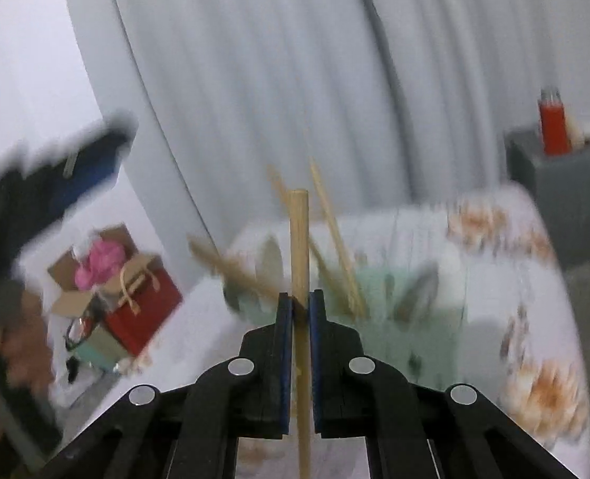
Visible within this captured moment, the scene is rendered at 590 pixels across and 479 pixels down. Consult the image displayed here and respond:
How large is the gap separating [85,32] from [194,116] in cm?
62.8

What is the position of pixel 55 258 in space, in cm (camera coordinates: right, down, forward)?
(-120.3, 11.0, 130.0)

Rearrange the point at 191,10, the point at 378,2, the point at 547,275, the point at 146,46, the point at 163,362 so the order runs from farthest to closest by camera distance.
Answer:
the point at 146,46 > the point at 191,10 > the point at 378,2 > the point at 163,362 > the point at 547,275

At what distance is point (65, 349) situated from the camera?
126.6 centimetres

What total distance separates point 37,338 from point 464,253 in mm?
478

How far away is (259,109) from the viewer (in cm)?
113.5

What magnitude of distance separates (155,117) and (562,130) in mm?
1543

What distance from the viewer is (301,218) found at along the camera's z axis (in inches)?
5.63

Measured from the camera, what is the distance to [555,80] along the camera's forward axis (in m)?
0.778

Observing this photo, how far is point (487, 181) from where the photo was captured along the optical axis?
3.146 feet

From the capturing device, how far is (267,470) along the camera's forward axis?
243 millimetres

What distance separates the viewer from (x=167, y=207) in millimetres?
1331

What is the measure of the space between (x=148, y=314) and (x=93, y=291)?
0.265 metres

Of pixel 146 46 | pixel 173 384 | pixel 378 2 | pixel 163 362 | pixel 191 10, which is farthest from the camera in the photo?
pixel 146 46

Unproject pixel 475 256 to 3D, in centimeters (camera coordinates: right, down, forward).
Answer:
(24.8, 2.6, 39.7)

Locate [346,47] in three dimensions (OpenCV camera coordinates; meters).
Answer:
(0.165, -0.624, 0.913)

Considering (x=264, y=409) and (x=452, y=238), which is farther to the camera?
(x=452, y=238)

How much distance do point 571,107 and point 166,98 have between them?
1.639m

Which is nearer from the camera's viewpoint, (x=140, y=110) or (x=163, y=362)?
(x=163, y=362)

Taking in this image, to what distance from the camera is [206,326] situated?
18.81 inches

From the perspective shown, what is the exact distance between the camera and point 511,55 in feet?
2.626

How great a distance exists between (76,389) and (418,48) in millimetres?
1872

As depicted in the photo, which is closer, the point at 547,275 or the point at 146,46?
the point at 547,275
